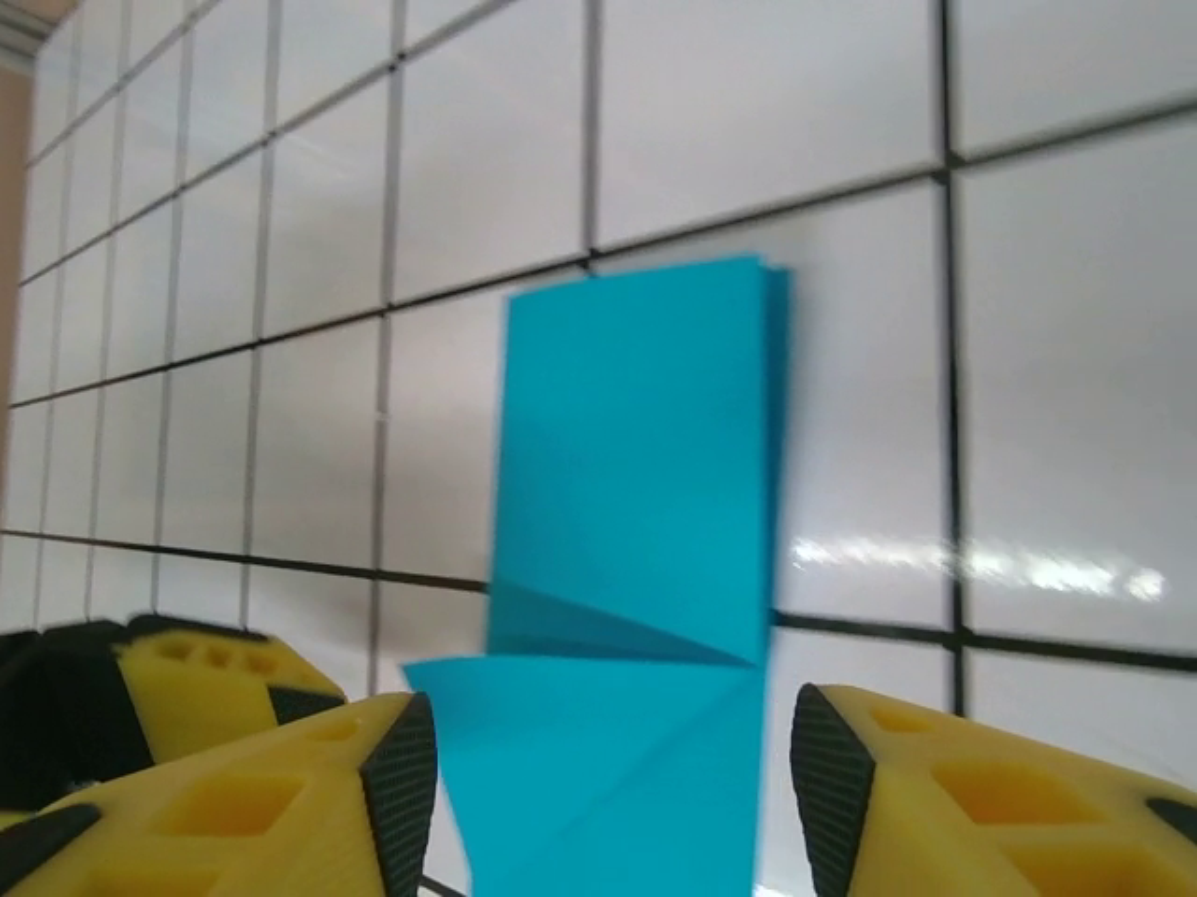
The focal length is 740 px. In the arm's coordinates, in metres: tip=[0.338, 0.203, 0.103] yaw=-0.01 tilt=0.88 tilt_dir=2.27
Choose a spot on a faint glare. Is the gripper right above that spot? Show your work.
Faint glare: pixel (973, 561)
Spot straight below the gripper: (866, 660)
Gap right in the image ≈ 0.024 m
Gap up in the image ≈ 0.021 m
Image right, in the arm's axes = (cos(yaw), sin(yaw)) = (cos(-0.01), sin(-0.01)) = (1.000, -0.010)
Image up, in the arm's axes = (-sin(yaw), cos(yaw)) = (0.010, 1.000)
Move = gap right · image right + gap up · image up = 0.024 · (1.000, -0.010) + 0.021 · (0.010, 1.000) = (0.024, 0.021) m
Goal = tip + move = (0.338, 0.203) + (0.024, 0.021) = (0.362, 0.224) m
Length of the move = √(0.024² + 0.021²) = 0.032 m
Lined up (within 0.02 m)? 0.032 ≥ 0.02, so no
